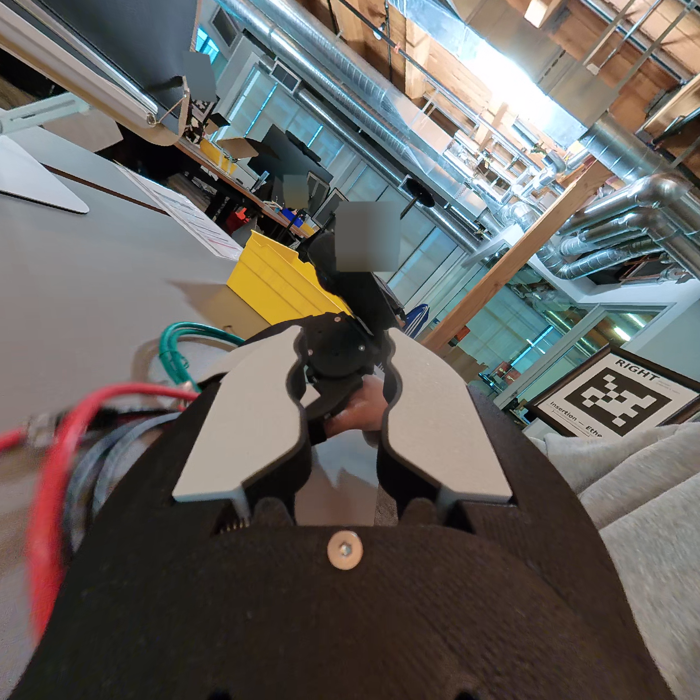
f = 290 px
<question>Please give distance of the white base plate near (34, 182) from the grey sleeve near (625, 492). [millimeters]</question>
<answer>704 mm</answer>
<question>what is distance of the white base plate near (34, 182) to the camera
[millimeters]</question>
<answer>333 mm</answer>
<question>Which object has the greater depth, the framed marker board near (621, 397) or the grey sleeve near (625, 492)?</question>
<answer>the framed marker board</answer>
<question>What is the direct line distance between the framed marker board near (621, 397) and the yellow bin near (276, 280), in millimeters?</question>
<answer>902 mm</answer>
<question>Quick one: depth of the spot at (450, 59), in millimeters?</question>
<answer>3572 mm</answer>
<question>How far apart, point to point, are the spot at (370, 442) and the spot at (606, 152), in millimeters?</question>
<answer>2999 mm</answer>
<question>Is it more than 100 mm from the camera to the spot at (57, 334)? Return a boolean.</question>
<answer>true</answer>
